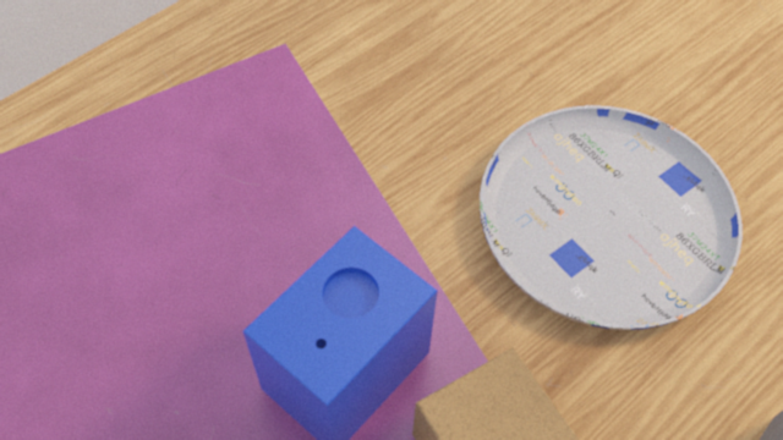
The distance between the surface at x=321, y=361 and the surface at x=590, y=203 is 19 cm.
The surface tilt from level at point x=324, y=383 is 0 deg.
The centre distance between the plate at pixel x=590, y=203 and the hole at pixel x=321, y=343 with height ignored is 17 cm.
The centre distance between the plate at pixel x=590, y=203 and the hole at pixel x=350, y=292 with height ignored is 15 cm.
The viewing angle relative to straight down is 31 deg.
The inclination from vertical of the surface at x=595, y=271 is 90 deg.
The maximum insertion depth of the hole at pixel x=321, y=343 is 1 cm.
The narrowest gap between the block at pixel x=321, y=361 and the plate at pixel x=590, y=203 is 5 cm.
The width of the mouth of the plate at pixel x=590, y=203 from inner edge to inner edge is 13 cm.
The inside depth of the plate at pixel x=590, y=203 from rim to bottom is 1 cm.
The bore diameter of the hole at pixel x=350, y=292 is 2 cm.
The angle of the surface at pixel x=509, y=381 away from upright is 90 deg.
